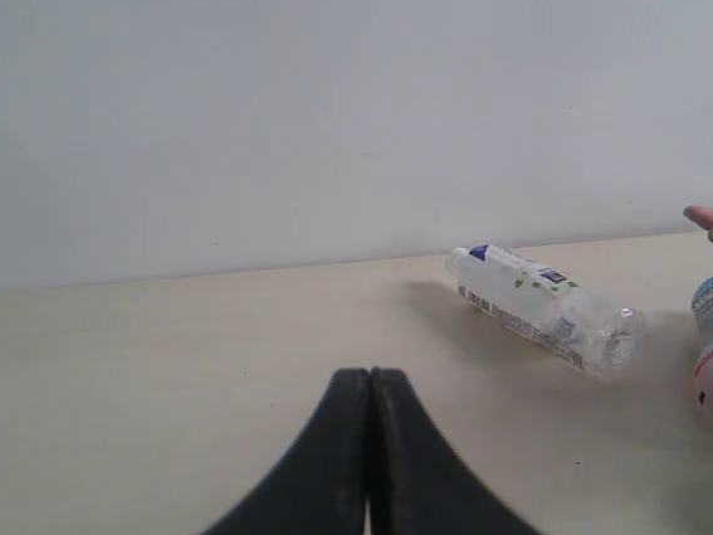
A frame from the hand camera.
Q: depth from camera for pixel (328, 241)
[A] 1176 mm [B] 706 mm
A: B
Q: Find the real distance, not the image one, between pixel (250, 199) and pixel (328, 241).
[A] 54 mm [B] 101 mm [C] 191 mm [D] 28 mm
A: B
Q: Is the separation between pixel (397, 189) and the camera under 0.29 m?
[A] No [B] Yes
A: A
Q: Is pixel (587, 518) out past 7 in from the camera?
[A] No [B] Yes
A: B
